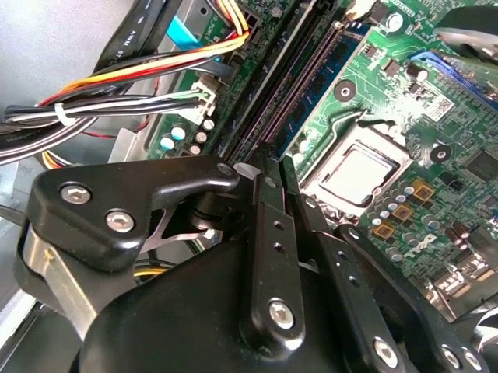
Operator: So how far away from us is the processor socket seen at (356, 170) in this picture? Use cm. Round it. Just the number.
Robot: 19
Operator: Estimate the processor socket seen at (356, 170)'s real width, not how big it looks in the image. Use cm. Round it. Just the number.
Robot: 5
